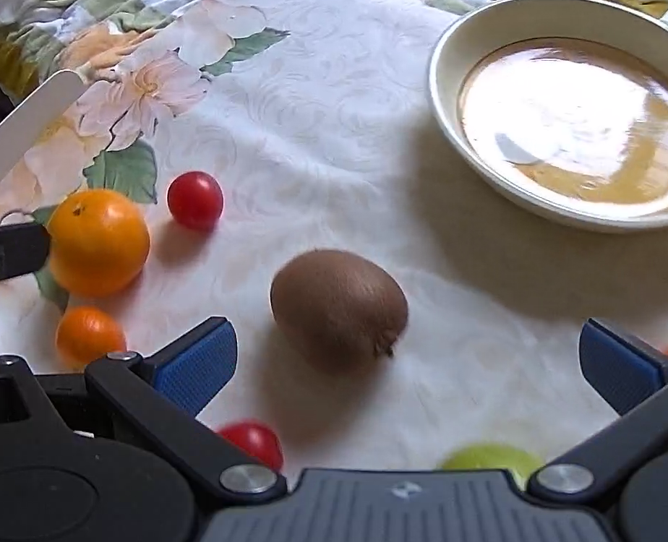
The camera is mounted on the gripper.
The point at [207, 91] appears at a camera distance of 343 mm.
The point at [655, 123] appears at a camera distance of 275 mm.
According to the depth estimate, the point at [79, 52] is 712 mm from the camera.
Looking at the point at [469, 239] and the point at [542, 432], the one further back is the point at [469, 239].
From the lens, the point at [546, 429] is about 211 mm away.
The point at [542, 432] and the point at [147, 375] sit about 173 mm from each other.
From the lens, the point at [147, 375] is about 100 mm away.
